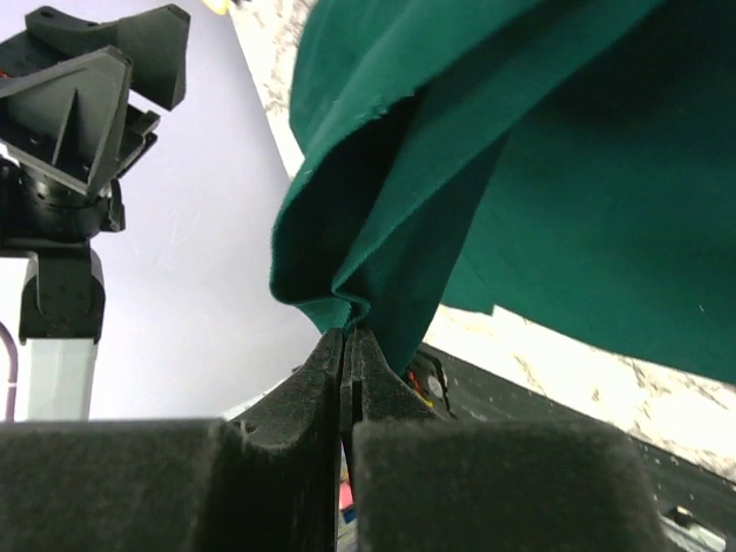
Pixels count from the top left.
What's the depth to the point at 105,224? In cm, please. The depth is 37.8 centimetres.
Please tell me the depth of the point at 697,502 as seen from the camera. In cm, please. Roughly 28.0 centimetres.
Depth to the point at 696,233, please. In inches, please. It's about 7.5 inches away.
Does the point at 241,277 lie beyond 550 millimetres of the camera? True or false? True.
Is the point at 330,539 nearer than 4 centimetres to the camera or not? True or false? False.
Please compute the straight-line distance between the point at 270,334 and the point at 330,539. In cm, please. I'd say 79.9 centimetres.
